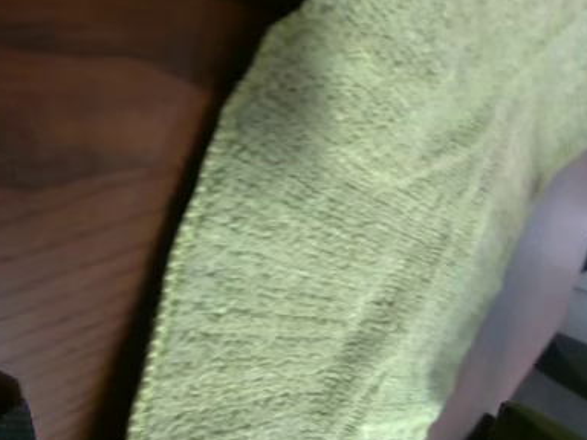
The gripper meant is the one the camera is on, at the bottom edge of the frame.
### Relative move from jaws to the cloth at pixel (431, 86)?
right 0.057 metres, then up 0.049 metres, then forward 0.094 metres

